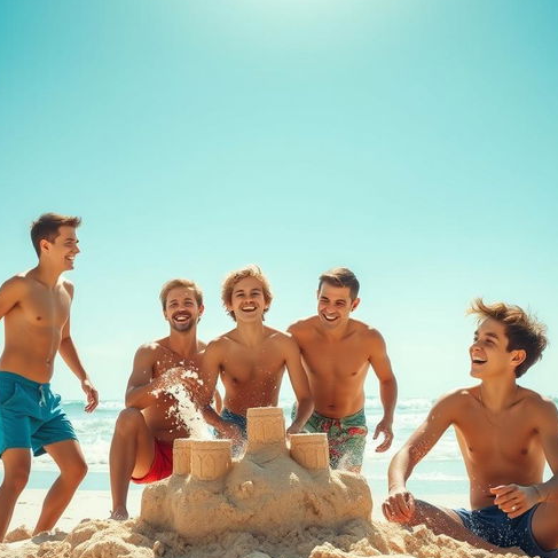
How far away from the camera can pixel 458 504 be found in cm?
693

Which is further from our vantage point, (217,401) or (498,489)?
(217,401)

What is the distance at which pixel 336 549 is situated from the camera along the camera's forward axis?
2613 millimetres

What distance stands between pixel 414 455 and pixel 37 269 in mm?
2622

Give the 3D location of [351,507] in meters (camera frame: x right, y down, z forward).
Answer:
(0.31, 0.98, 2.93)

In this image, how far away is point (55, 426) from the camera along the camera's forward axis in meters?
4.32

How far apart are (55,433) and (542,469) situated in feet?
9.59

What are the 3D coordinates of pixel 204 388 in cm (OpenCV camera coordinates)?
(-49, 73, 447)

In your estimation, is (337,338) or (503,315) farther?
(337,338)

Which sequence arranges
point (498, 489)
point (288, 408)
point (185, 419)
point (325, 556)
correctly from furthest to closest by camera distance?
point (288, 408), point (185, 419), point (498, 489), point (325, 556)

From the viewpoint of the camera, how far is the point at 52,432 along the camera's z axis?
14.1 ft

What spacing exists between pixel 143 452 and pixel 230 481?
61.8 inches

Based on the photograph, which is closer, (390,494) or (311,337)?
(390,494)

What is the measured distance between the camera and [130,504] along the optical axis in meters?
6.96

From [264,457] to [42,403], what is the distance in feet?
6.20

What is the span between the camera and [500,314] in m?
3.93

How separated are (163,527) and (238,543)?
1.37ft

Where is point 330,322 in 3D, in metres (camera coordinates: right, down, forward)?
(0.36, 0.31, 4.75)

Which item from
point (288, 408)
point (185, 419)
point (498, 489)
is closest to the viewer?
point (498, 489)

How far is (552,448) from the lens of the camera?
11.7ft

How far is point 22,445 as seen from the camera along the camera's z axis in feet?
13.2

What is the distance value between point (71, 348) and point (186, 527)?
2.32 metres

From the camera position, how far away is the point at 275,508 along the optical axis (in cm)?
279
